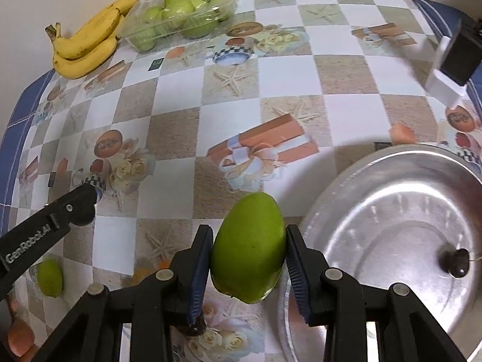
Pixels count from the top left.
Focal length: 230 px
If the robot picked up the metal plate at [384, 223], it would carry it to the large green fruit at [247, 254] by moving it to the left in the frame.
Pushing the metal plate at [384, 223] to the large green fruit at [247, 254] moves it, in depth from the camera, closer
